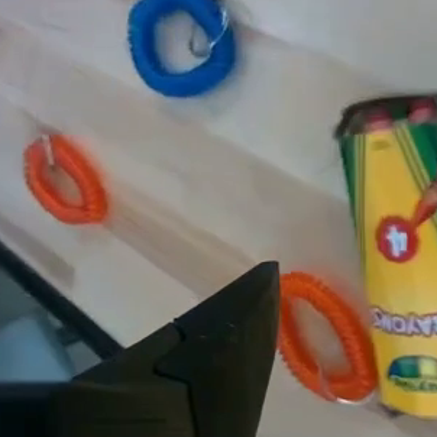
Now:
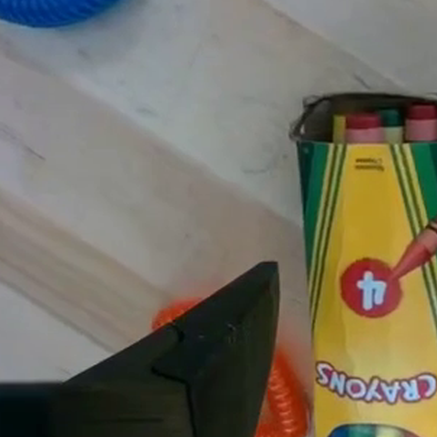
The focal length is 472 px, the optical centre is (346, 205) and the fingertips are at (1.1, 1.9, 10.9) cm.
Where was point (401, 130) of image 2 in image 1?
[406, 120]
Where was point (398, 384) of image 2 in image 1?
[430, 318]
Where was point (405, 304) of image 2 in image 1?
[423, 249]
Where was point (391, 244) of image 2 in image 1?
[405, 202]
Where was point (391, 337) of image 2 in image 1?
[416, 278]
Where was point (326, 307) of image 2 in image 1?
[369, 260]
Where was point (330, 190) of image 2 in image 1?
[360, 170]
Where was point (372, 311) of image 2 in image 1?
[400, 258]
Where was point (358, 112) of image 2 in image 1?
[375, 112]
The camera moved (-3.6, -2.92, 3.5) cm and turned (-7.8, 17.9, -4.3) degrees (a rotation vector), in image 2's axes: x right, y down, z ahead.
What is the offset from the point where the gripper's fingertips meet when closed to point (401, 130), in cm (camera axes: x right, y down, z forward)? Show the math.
Same point in image 1: (406, 120)
Lens distortion: small
Without the rotation = (406, 120) rotated by (7.8, -17.9, 4.3) degrees = (266, 50)
Parallax in x = 266 − 401 = -135 px
Pixels from centre = 266 − 346 = -80 px
Depth = (focal length × move right − pixels from centre × move ahead) ÷ parallax = (472 × (-3.6) − (-80) × 3.5) ÷ (-135) = (-1699.2 − (-280)) ÷ (-135) = -1419.2 ÷ (-135) = 10.5 cm
Right of the camera = (x − centre x) × depth ÷ focal length = (401 − 346) × 10.5 ÷ 472 = 1.2 cm
Down from the camera = (y − centre y) × depth ÷ focal length = (130 − 205) × 10.5 ÷ 472 = -1.7 cm
Offset = (right, down, depth) − fingertips = (1.2, -1.7, 10.5) − (1.1, 1.9, 10.9) = (0.1, -3.6, -0.4) cm
Between the fingers? no
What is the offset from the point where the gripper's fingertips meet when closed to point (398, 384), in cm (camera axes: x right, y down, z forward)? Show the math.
Same point in image 1: (430, 318)
Lens distortion: small
Without the rotation = (430, 318) rotated by (7.8, -17.9, 4.3) degrees = (275, 251)
Parallax in y = 251 − 384 = -133 px
Pixels from centre = 251 − 205 = 46 px
Depth = (focal length × move down − pixels from centre × move ahead) ÷ parallax = (472 × (-2.92) − 46 × 3.5) ÷ (-133) = (-1378.24 − 161) ÷ (-133) = -1539.24 ÷ (-133) = 11.6 cm
Right of the camera = (x − centre x) × depth ÷ focal length = (398 − 346) × 11.6 ÷ 472 = 1.3 cm
Down from the camera = (y − centre y) × depth ÷ focal length = (384 − 205) × 11.6 ÷ 472 = 4.4 cm
Offset = (right, down, depth) − fingertips = (1.3, 4.4, 11.6) − (1.1, 1.9, 10.9) = (0.2, 2.5, 0.7) cm
Between the fingers? no
